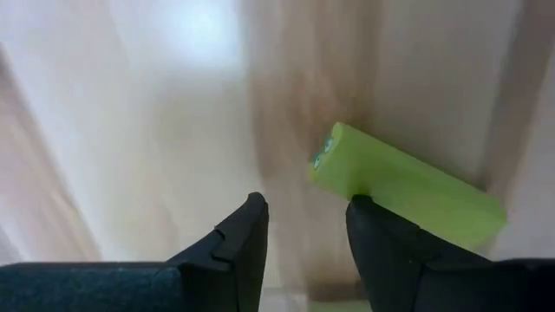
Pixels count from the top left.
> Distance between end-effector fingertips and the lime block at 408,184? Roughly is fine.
4 centimetres
